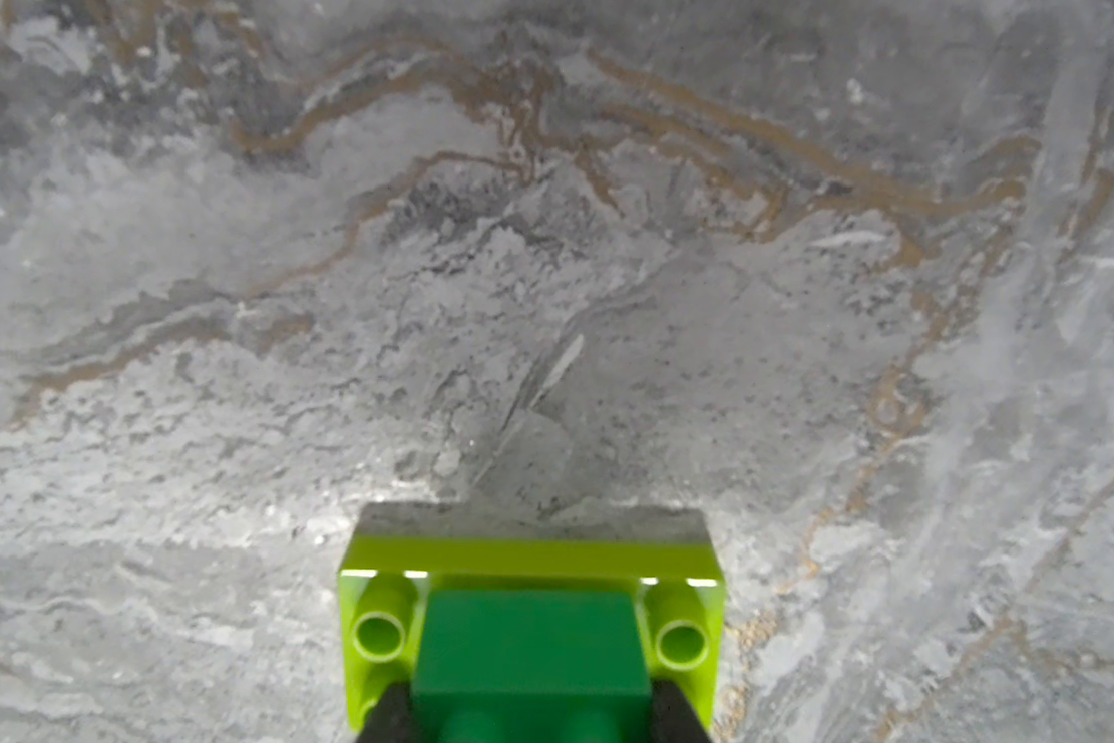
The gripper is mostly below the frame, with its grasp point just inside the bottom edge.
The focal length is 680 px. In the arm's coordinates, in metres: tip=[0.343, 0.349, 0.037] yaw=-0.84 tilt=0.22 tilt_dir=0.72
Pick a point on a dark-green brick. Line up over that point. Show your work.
Dark-green brick: at (530, 643)
Going straight down, the gripper lands at: (541, 723)
Gap right in the image ≈ -0.002 m
Gap up in the image ≈ 0.013 m
Image right, in the arm's axes = (cos(yaw), sin(yaw)) = (cos(-0.84), sin(-0.84)) = (0.667, -0.745)
Image up, in the arm's axes = (-sin(yaw), cos(yaw)) = (0.745, 0.667)
Move = gap right · image right + gap up · image up = -0.002 · (0.667, -0.745) + 0.013 · (0.745, 0.667) = (0.008, 0.010) m
Goal = tip + move = (0.343, 0.349) + (0.008, 0.010) = (0.351, 0.359) m
Length of the move = √(0.008² + 0.010²) = 0.013 m
Already lined up (within 0.02 m)? 0.013 < 0.02, so yes
